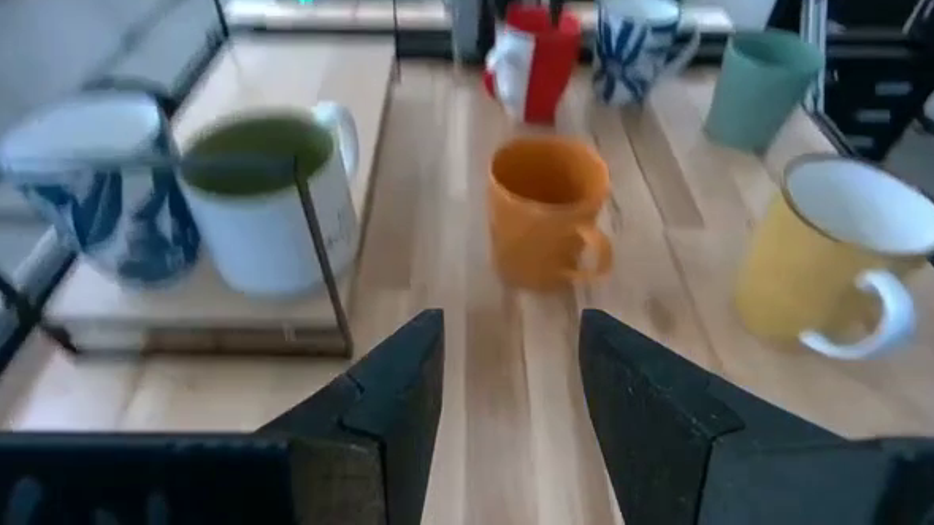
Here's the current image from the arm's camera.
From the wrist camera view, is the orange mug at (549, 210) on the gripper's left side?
no
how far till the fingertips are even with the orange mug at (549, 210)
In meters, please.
0.228 m
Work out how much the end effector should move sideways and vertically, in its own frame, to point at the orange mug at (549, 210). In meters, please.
0.039 m right and 0.039 m down
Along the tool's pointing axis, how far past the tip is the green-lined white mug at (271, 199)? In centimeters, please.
17.5 cm
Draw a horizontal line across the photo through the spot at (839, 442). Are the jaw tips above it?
yes
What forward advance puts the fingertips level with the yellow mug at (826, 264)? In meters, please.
0.190 m
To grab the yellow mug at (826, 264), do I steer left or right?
right
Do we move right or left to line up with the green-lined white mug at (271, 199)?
left
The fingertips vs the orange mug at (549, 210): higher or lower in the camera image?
lower
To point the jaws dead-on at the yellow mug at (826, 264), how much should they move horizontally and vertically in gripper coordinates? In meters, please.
0.204 m right and 0.061 m down
